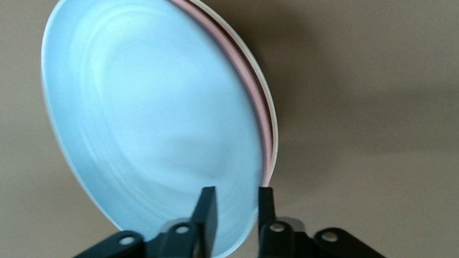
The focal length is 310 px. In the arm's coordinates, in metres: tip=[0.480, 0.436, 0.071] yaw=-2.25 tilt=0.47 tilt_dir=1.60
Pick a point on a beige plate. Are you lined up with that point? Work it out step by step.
Beige plate: at (271, 108)
Going straight down, the gripper lands at: (255, 172)
Error right in the picture ≈ 0.006 m
Error up in the picture ≈ 0.040 m
Picture right, in the arm's axes = (cos(yaw), sin(yaw)) = (cos(-2.25), sin(-2.25)) = (-0.628, -0.778)
Picture up, in the arm's axes = (-sin(yaw), cos(yaw)) = (0.778, -0.628)
Move = error right × picture right + error up × picture up = 0.006 × (-0.628, -0.778) + 0.040 × (0.778, -0.628) = (0.027, -0.030) m
New position = tip + move = (0.480, 0.436) + (0.027, -0.030) = (0.507, 0.406) m
Distance to move = √(0.027² + (-0.030)²) = 0.040 m
Lined up (within 0.02 m)? 0.040 ≥ 0.02, so no
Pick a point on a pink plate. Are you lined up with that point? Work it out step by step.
Pink plate: at (253, 96)
Going straight down, the gripper lands at: (255, 172)
Error right in the picture ≈ 0.000 m
Error up in the picture ≈ 0.051 m
Picture right, in the arm's axes = (cos(yaw), sin(yaw)) = (cos(-2.25), sin(-2.25)) = (-0.628, -0.778)
Picture up, in the arm's axes = (-sin(yaw), cos(yaw)) = (0.778, -0.628)
Move = error right × picture right + error up × picture up = 0.000 × (-0.628, -0.778) + 0.051 × (0.778, -0.628) = (0.040, -0.032) m
New position = tip + move = (0.480, 0.436) + (0.040, -0.032) = (0.520, 0.404) m
Distance to move = √(0.040² + (-0.032)²) = 0.051 m
Lined up (within 0.02 m)? 0.051 ≥ 0.02, so no
